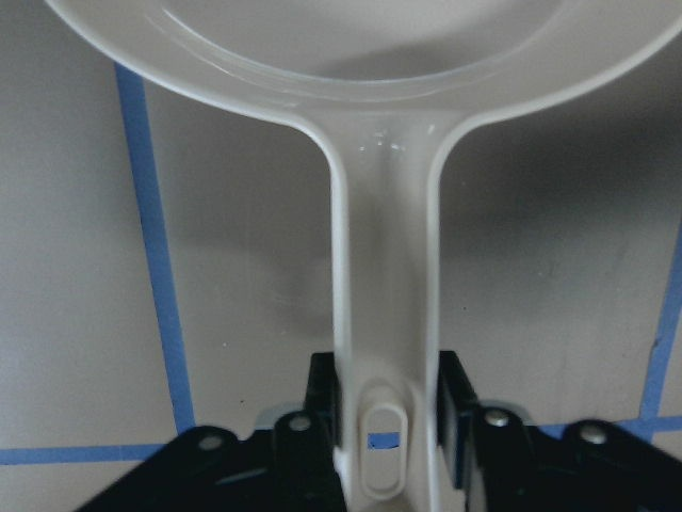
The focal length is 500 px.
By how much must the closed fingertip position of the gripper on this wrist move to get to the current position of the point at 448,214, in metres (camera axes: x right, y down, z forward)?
(0.032, -0.056, 0.059)

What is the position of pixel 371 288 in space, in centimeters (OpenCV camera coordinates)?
(0.6, 1.0, 14.8)

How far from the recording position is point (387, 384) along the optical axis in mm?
148

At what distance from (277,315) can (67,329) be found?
9.6 cm

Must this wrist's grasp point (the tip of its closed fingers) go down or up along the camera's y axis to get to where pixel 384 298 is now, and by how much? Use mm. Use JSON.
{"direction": "up", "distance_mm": 26}

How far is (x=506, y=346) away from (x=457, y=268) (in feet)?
0.16

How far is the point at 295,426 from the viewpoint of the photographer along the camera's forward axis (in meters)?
0.11

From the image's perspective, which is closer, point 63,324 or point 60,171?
point 60,171

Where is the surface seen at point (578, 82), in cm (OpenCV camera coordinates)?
(7.0, -5.3, 15.2)

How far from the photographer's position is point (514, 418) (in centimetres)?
11.0

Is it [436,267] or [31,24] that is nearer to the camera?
[436,267]

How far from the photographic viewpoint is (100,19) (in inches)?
5.73

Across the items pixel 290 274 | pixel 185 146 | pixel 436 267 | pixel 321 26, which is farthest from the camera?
pixel 290 274

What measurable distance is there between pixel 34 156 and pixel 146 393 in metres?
0.12

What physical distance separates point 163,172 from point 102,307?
0.230 ft

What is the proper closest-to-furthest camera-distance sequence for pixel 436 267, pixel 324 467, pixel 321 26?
pixel 324 467 → pixel 436 267 → pixel 321 26

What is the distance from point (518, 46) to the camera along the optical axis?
18.2cm

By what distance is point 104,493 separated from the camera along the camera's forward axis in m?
0.09

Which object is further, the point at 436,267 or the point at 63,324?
the point at 63,324

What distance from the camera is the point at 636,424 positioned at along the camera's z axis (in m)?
0.26

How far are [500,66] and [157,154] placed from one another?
0.452 ft

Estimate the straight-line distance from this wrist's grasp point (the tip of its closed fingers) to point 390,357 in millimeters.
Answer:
13

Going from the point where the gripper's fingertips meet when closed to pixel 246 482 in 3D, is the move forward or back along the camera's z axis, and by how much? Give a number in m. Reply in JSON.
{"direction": "back", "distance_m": 0.059}

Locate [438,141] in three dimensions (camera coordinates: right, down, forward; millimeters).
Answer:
(25, -33, 143)

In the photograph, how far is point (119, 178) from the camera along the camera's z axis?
206mm

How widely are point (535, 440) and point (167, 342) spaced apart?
17.5 cm

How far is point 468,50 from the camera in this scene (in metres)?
0.18
